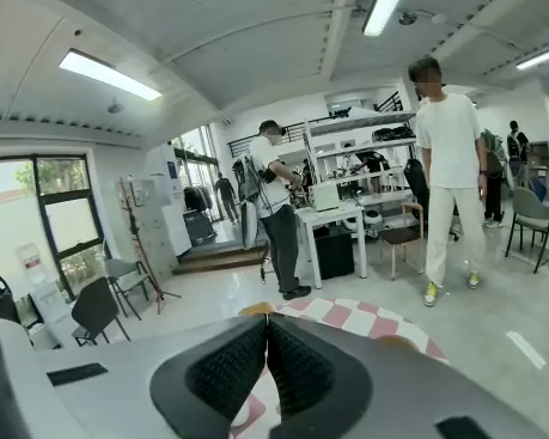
Point (177, 146) is it farther from camera than point (175, 62)? yep
is point (354, 226) further away than 5 metres from cam nope
hey which is further back, point (385, 129) or point (127, 316) Point (385, 129) is the more distant one.
please estimate depth for point (290, 81) It's about 2.61 metres away.
Where along the depth axis is point (252, 150), counting from the camera? Close to 1.50 metres.
Measure point (175, 62) to point (252, 150), straight line. That's roughly 1.50 metres.
